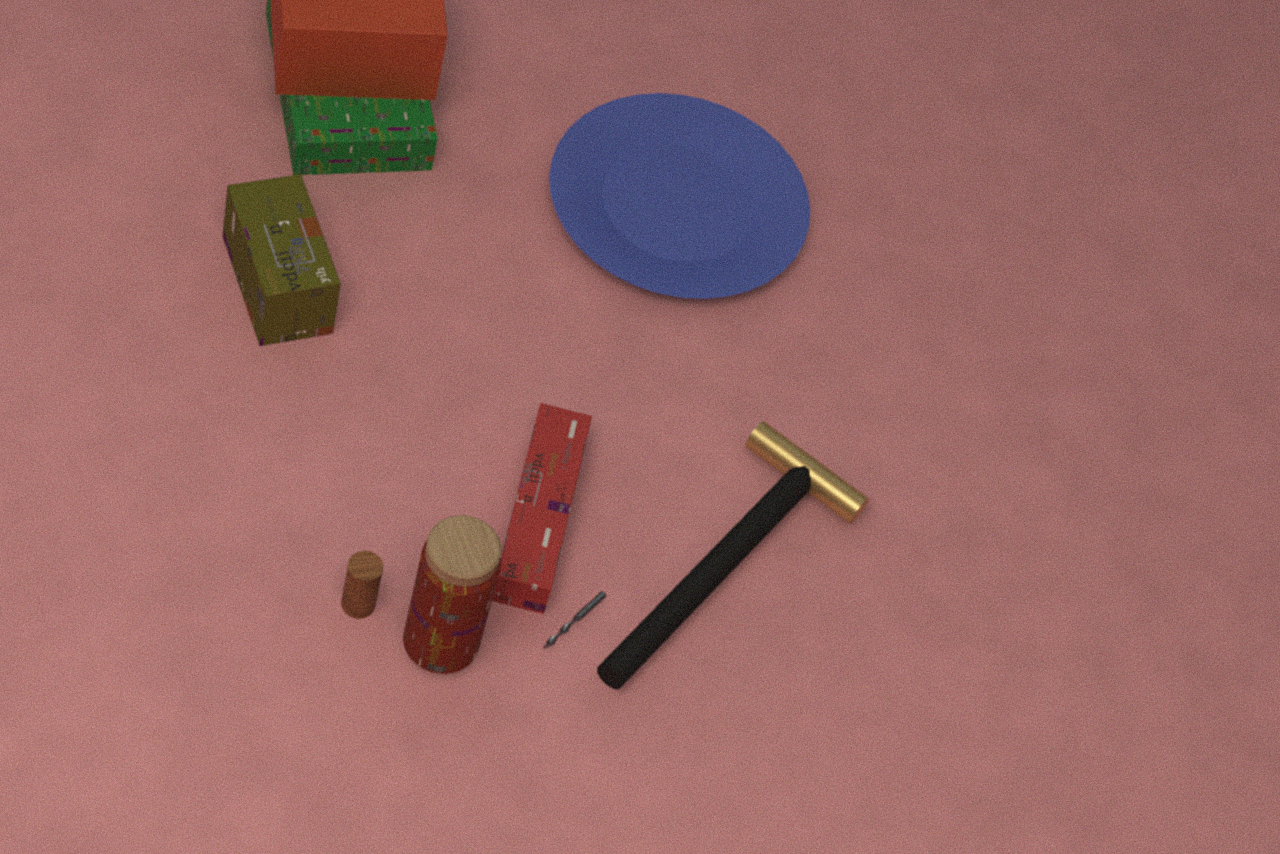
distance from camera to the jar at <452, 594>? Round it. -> 2.0 m
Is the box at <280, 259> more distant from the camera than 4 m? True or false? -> false
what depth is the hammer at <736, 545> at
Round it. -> 2.2 m
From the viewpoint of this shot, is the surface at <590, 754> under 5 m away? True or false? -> true
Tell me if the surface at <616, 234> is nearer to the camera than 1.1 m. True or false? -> false
